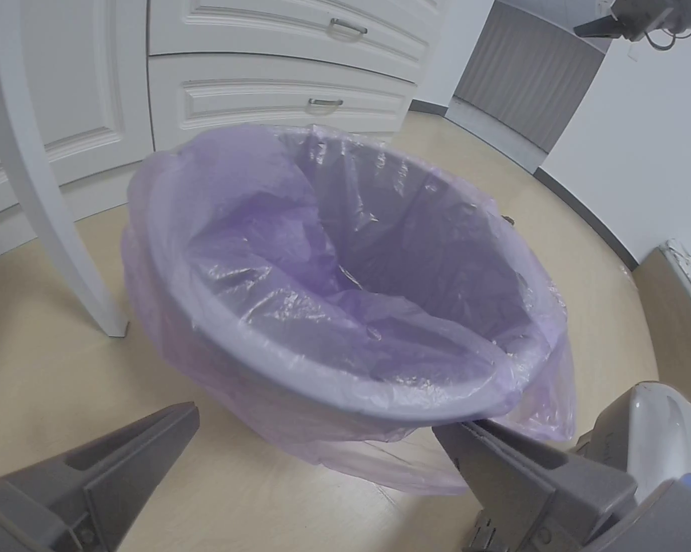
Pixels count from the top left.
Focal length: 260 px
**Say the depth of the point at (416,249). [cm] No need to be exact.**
around 22 cm

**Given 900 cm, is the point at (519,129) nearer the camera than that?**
yes

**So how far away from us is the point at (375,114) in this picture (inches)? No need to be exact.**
around 29 in

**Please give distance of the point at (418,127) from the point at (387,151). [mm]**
around 1503 mm

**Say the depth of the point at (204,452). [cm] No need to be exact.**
around 21 cm

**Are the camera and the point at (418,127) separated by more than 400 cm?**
no

